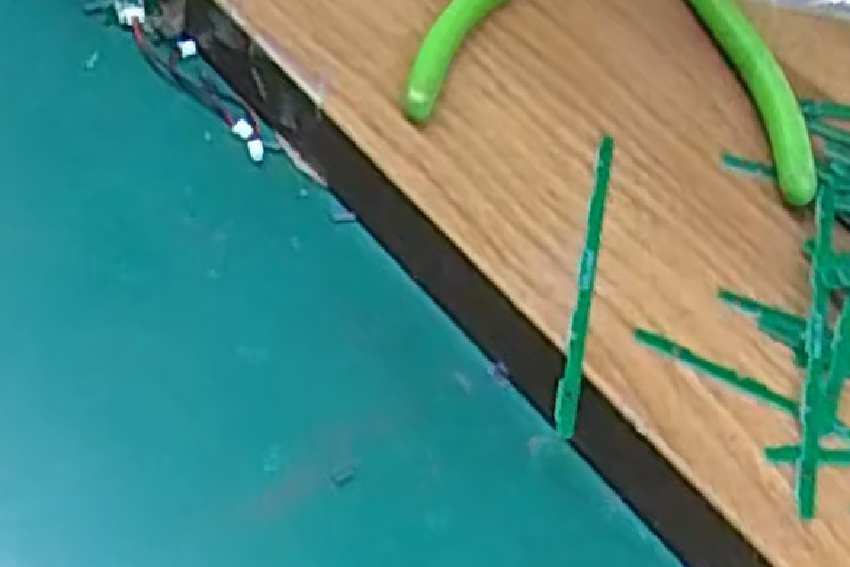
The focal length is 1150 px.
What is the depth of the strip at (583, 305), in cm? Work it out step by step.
Edge pixels: (608, 134), (560, 438)
True span ≈ 7.1 cm
Span in pixels = √((608 - 560)² + (438 - 134)²) = 308 px
Distance = focal length × true span / span in pixels = 1150 × 7.1 / 308 = 26.5 cm
